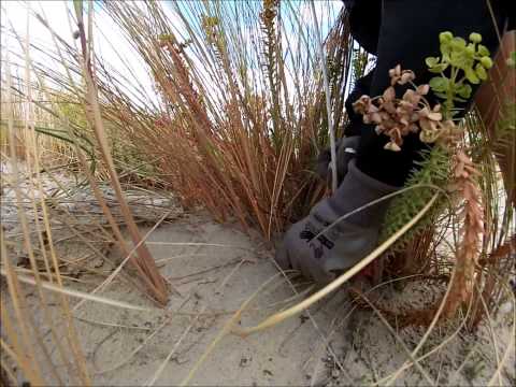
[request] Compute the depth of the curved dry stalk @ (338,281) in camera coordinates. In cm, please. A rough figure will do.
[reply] 59 centimeters
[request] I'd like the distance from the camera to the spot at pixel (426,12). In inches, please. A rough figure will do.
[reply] 31 inches
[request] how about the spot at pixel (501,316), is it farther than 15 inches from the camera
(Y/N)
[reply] Y
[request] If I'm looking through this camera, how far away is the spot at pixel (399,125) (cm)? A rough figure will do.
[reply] 68 centimeters
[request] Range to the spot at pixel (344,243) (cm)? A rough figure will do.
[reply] 85 centimeters
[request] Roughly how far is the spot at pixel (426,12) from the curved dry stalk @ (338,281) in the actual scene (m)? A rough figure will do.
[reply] 0.39 meters
